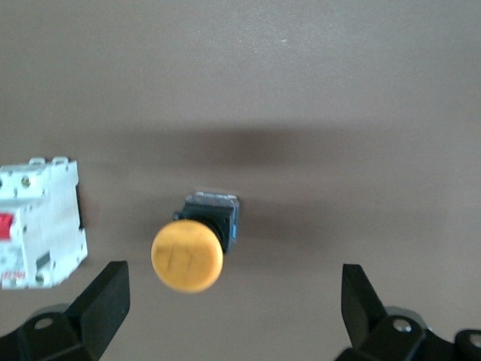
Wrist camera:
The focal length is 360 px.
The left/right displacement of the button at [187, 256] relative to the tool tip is 0.029 m left.
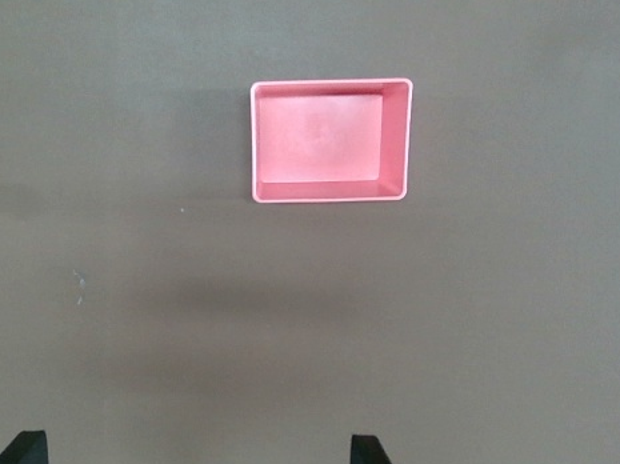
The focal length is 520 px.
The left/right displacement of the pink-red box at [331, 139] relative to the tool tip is 0.112 m right.
